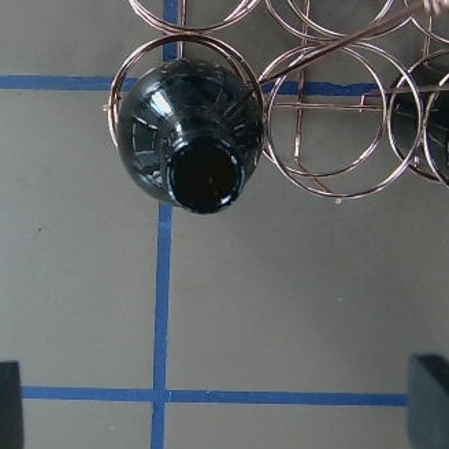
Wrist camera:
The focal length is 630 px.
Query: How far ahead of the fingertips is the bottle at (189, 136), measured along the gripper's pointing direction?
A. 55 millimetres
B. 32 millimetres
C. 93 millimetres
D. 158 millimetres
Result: A. 55 millimetres
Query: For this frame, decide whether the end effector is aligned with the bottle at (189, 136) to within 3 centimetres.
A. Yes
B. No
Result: B. No
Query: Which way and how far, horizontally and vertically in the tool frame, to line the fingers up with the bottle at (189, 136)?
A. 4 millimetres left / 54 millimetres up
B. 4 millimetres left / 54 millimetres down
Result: A. 4 millimetres left / 54 millimetres up
